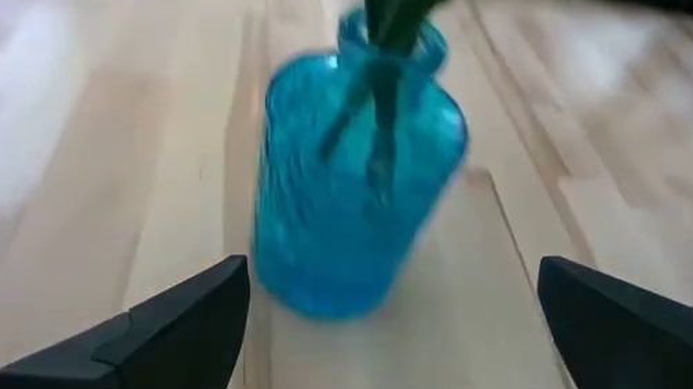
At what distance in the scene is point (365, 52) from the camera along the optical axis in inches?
4.44

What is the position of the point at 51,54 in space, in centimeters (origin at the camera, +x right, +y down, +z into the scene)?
(-15.7, -7.5, 23.9)

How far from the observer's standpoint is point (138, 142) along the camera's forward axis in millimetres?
213

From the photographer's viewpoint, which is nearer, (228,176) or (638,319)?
(638,319)

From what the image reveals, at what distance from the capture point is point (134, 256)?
176mm

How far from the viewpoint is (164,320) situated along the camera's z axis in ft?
0.23

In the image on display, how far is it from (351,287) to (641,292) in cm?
9.9

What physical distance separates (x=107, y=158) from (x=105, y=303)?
7.2 cm

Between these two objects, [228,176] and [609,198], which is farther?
[609,198]

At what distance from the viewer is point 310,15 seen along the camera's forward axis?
322 millimetres

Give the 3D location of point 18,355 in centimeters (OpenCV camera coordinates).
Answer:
(-10.7, 5.2, 14.6)

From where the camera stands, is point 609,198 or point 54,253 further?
point 609,198

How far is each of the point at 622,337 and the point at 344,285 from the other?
9.9 cm

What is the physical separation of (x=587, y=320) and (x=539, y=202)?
170 mm

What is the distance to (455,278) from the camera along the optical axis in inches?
7.89

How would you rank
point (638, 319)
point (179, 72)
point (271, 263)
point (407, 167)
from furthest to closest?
point (179, 72) > point (271, 263) > point (407, 167) > point (638, 319)

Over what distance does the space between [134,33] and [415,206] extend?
0.721 ft

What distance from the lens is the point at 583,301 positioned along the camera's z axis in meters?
0.09

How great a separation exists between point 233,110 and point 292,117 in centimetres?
12.4

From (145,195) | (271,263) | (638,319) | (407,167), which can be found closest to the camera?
(638,319)

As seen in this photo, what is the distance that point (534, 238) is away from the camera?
22.6cm

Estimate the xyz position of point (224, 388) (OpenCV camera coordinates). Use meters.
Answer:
(-0.025, 0.040, 0.091)

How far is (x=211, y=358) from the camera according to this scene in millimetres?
85
